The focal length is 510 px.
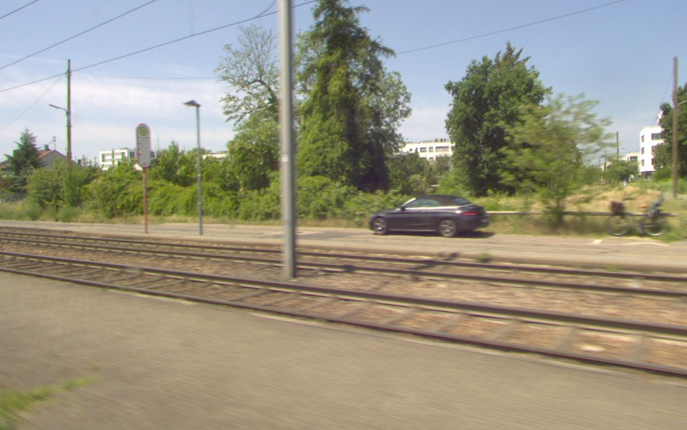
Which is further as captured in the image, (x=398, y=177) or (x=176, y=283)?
(x=398, y=177)

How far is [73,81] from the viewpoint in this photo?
40.7 metres

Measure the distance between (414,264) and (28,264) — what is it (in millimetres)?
9470

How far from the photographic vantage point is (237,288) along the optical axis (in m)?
9.13

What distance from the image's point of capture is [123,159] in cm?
6027

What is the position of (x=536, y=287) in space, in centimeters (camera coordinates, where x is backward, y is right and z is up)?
(-796, 310, -113)

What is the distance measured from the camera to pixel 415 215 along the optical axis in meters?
18.2

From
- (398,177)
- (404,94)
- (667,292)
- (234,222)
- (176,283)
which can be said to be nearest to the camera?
(667,292)

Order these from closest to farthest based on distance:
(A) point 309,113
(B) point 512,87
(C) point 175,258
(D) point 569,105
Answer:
(C) point 175,258
(D) point 569,105
(A) point 309,113
(B) point 512,87

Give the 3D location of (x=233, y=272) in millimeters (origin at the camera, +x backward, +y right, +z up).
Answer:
(-10991, -2282, -1141)

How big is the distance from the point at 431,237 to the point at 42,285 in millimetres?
12375

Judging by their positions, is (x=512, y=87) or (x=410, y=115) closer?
(x=410, y=115)

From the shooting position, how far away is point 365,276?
9.67 meters

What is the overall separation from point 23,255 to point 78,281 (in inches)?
240

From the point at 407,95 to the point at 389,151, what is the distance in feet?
14.3

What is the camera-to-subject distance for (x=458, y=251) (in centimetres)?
1189

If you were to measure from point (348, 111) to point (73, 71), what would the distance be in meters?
21.9

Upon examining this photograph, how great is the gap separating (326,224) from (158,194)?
14.0 meters

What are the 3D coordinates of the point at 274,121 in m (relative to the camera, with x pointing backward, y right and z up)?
(-37.90, -5.05, 6.65)

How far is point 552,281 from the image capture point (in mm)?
8864

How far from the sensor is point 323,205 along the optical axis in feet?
77.6

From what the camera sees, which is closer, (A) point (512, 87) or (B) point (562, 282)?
(B) point (562, 282)

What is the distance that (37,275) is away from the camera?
415 inches
